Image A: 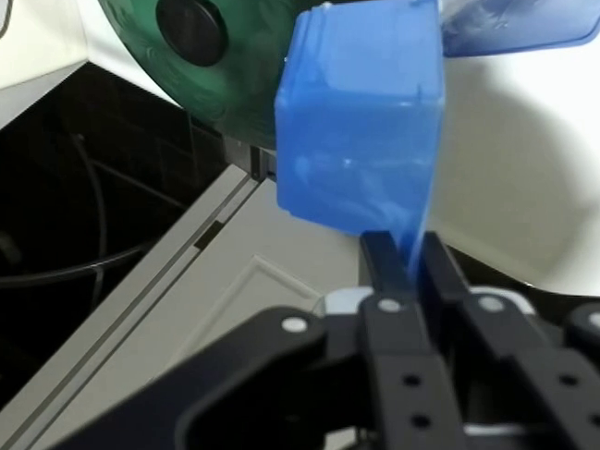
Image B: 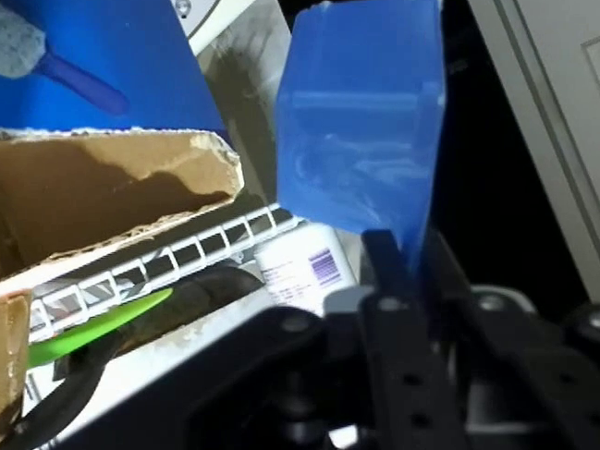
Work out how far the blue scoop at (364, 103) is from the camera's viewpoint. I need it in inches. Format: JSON {"estimate_in": 6.1}
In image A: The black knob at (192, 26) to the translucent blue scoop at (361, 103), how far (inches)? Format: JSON {"estimate_in": 11.5}
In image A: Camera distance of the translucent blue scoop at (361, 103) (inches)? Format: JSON {"estimate_in": 6.1}
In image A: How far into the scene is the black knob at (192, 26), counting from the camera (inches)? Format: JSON {"estimate_in": 16.5}
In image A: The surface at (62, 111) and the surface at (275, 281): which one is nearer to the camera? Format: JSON {"estimate": "surface at (275, 281)"}
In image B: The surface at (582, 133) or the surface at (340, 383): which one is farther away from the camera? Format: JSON {"estimate": "surface at (582, 133)"}
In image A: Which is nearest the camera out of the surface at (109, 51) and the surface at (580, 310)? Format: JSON {"estimate": "surface at (580, 310)"}
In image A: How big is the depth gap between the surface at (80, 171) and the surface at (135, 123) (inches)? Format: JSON {"estimate_in": 15.4}
